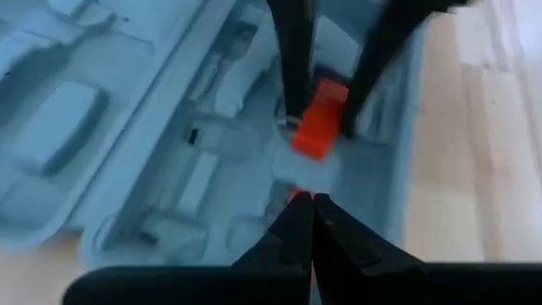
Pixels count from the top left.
How much distance lies between the spot at <408, 3> and the spot at <127, 6>, point to point?
(A) 10 cm (B) 17 cm (C) 30 cm
B
How much distance lies between the spot at <414, 152> and the spot at <45, 67>, point to point?
(A) 76 cm (B) 141 cm (C) 40 cm (D) 22 cm
D
How much distance lies between the spot at <484, 78> and the spot at <261, 95>, point to point?
(A) 35 cm (B) 148 cm (C) 17 cm (D) 72 cm
C
